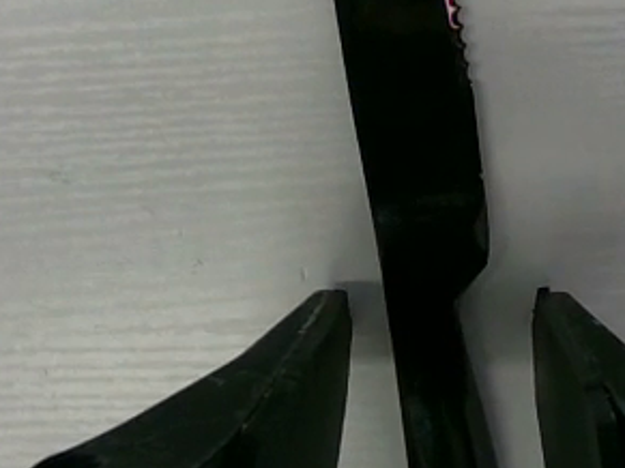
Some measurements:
more distant: the spot at (387,20) or the spot at (110,331) = spot at (110,331)
the spot at (24,286) distance from the spot at (387,20) (cm) = 8
d(the spot at (67,314), the spot at (329,451)) (cm) = 6
the spot at (488,65) ↔ the spot at (110,331) distance (cm) = 8
viewer distance to the spot at (488,65) (cm) = 13
distant one of the spot at (329,451), the spot at (24,286) = spot at (24,286)
